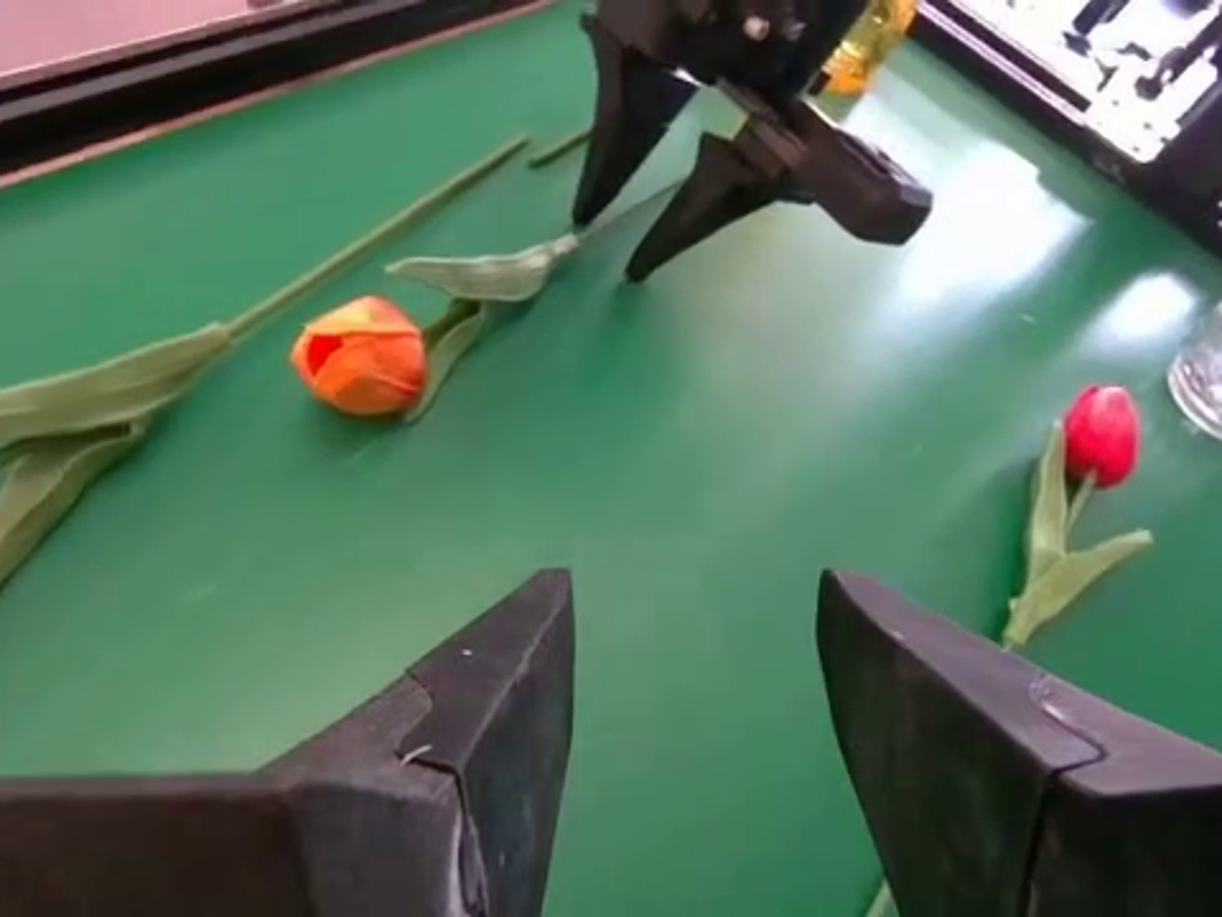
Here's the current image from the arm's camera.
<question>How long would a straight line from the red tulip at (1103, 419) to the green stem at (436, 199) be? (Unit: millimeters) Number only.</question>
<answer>300</answer>
